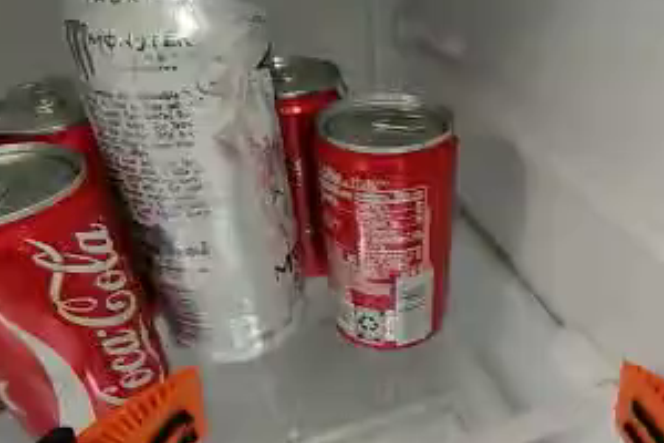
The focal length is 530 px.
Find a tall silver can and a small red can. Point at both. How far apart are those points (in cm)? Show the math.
Tall silver can: pixel (193, 153), depth: about 18.2 cm
Small red can: pixel (388, 227), depth: about 20.7 cm
Offset across the image: about 7.0 cm
Depth offset = 20.7 - 18.2 = 2.5 cm
Total distance = sqrt(offset across the image^2 + depth offset^2) = sqrt(7.0^2 + 2.5^2) = 7.4 cm
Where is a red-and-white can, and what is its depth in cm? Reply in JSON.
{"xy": [36, 280], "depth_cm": 16.0}
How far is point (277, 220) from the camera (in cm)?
21.7
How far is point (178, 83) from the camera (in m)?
0.168
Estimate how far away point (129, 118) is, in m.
0.171
